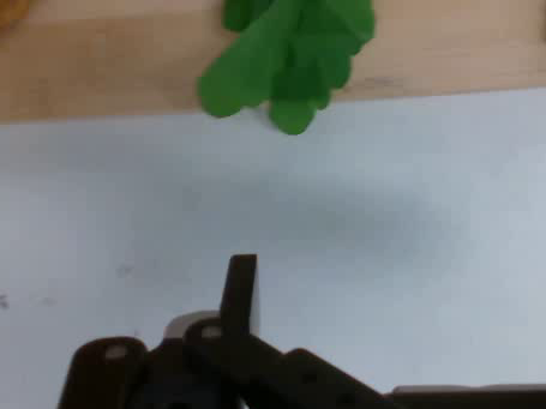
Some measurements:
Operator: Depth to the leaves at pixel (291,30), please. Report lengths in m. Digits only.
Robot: 0.316
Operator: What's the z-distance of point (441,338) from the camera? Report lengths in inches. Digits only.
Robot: 12.7
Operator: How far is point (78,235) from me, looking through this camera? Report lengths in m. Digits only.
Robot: 0.351
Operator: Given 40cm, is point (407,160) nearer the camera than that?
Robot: Yes
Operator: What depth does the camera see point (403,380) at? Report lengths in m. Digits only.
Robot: 0.329
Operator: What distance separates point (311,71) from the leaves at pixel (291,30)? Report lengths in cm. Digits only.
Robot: 2.0
